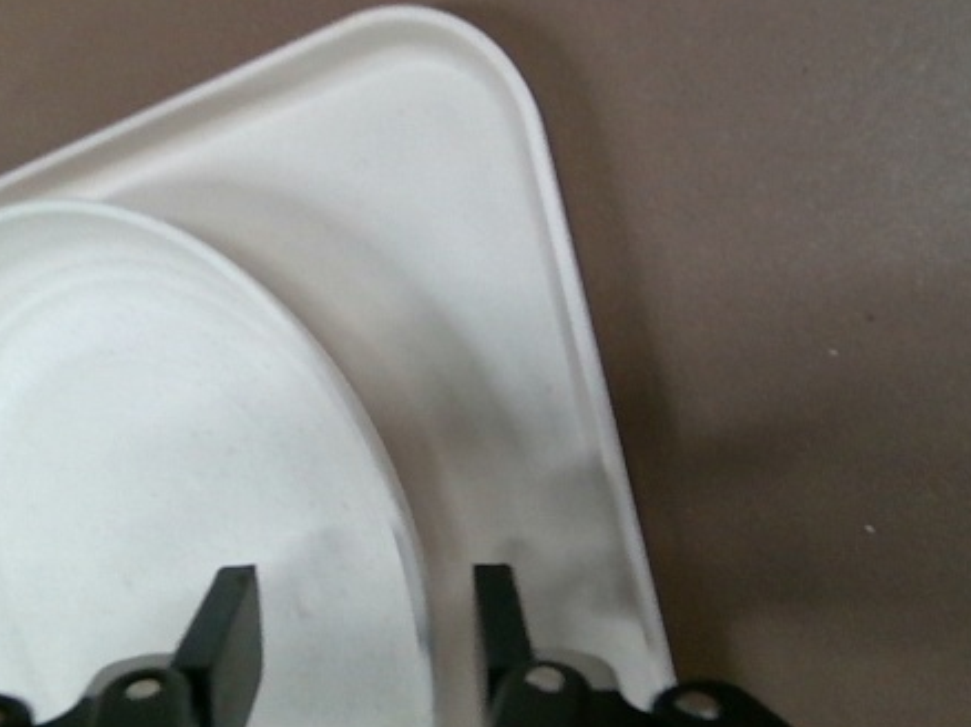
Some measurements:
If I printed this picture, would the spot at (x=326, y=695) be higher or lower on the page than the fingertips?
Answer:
lower
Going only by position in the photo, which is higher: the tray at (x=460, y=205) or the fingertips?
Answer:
the tray at (x=460, y=205)
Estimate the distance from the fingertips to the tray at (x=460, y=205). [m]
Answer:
0.083 meters
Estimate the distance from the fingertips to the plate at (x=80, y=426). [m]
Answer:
0.096 meters
